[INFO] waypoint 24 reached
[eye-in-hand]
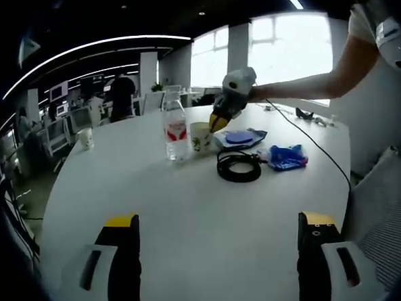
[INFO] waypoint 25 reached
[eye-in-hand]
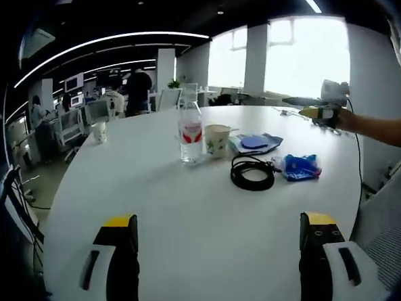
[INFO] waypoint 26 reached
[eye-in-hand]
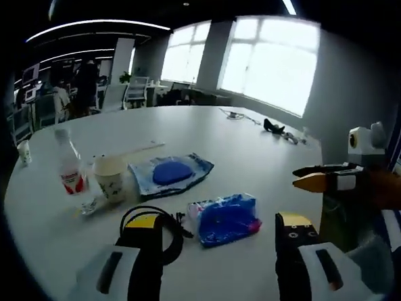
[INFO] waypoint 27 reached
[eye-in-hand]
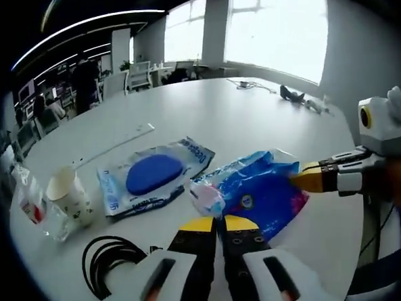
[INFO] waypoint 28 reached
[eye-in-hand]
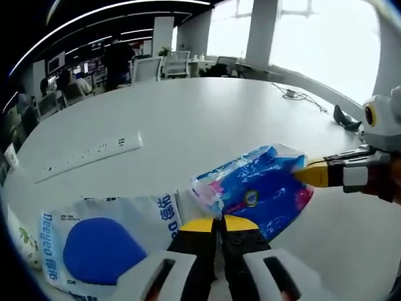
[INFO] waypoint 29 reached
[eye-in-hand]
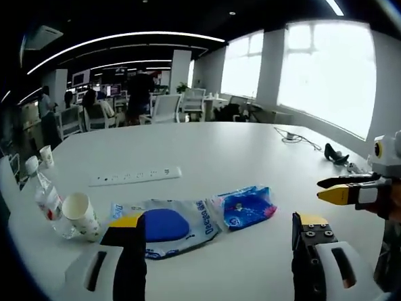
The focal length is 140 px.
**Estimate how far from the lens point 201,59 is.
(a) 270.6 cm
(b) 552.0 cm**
(b) 552.0 cm

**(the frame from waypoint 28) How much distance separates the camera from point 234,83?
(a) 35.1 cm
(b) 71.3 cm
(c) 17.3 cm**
(b) 71.3 cm

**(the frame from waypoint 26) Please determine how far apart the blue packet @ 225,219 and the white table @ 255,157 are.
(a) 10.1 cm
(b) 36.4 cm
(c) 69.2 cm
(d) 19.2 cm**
(b) 36.4 cm

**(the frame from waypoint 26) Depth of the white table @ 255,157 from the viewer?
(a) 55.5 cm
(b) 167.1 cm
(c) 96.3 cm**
(a) 55.5 cm

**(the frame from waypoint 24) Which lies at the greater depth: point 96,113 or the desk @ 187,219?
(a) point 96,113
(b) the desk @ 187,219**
(a) point 96,113

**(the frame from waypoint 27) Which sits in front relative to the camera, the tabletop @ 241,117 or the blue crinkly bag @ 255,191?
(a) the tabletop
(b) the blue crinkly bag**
(b) the blue crinkly bag

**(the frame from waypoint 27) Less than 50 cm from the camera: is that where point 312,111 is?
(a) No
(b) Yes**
(a) No

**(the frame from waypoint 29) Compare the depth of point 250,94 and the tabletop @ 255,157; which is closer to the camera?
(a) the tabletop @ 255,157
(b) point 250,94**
(a) the tabletop @ 255,157

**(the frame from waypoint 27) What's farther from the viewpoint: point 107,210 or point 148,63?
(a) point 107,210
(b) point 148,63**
(b) point 148,63

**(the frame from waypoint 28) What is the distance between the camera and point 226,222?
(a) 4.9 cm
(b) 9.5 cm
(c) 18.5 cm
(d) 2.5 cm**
(b) 9.5 cm

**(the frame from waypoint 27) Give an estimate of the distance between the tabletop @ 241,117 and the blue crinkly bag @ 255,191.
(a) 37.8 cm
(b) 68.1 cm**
(a) 37.8 cm

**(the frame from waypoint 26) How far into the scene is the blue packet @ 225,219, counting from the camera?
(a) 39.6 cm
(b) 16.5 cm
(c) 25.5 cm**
(c) 25.5 cm

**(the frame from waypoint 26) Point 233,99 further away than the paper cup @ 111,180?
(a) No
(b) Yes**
(b) Yes

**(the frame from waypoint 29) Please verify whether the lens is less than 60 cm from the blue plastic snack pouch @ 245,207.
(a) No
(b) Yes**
(b) Yes

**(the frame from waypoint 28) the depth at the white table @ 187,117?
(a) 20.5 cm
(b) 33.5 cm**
(b) 33.5 cm

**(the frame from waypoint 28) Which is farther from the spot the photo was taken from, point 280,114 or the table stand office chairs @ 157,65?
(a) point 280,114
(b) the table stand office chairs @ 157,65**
(b) the table stand office chairs @ 157,65

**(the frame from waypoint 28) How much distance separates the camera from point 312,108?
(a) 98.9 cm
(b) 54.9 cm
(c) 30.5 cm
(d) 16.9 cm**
(b) 54.9 cm

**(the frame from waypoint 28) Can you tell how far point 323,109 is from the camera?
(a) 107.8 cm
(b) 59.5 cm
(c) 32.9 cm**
(b) 59.5 cm

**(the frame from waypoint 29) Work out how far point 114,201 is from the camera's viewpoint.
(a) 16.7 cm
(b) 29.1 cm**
(b) 29.1 cm

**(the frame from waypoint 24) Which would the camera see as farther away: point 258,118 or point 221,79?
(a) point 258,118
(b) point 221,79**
(b) point 221,79

